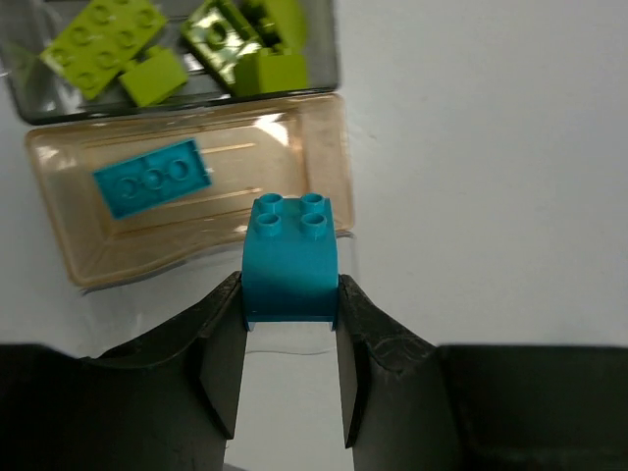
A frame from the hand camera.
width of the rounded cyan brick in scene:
32 mm
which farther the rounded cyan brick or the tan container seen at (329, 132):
the tan container
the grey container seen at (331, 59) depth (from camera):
211 mm
